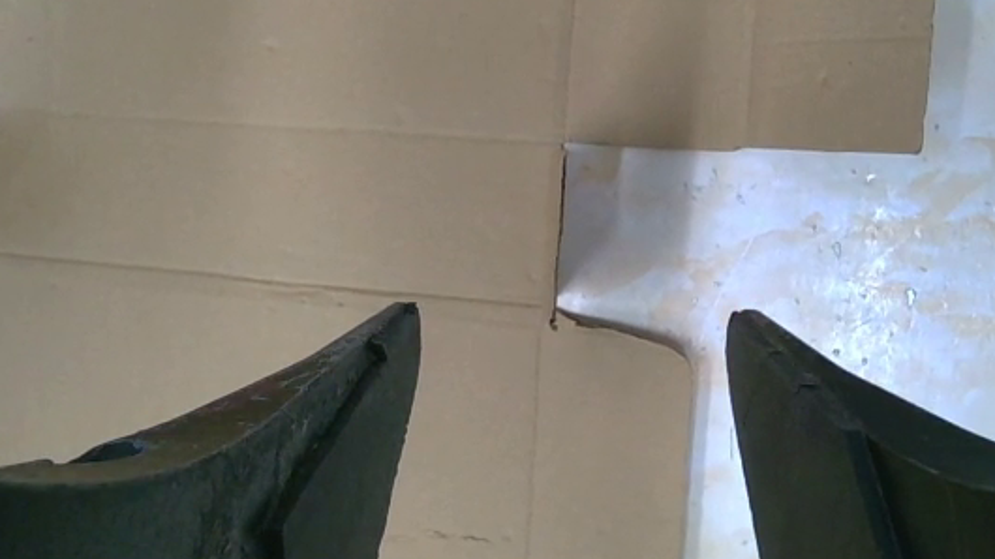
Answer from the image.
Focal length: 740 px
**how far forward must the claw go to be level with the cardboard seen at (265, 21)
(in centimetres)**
16.4

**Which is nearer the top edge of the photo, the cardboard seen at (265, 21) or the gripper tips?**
the cardboard seen at (265, 21)

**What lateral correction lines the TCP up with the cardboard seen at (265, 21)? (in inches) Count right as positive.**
-4.7

